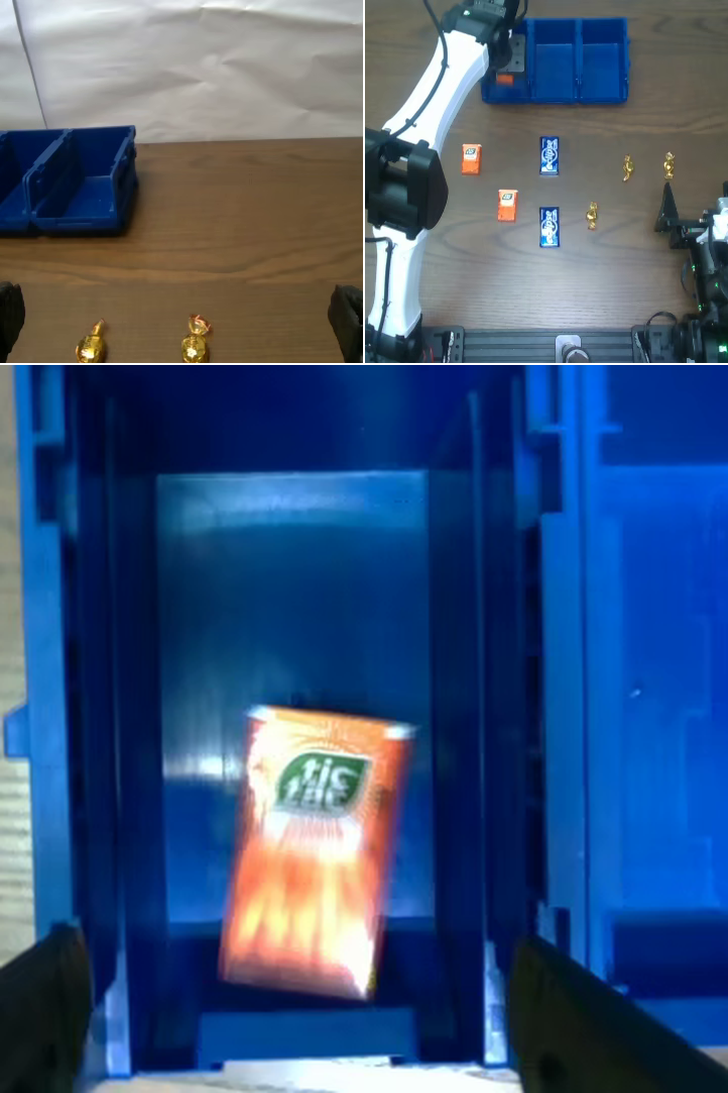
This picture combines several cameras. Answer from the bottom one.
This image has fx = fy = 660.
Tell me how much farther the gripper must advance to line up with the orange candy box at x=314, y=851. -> about 6.2 cm
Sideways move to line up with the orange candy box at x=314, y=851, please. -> right by 0.3 cm
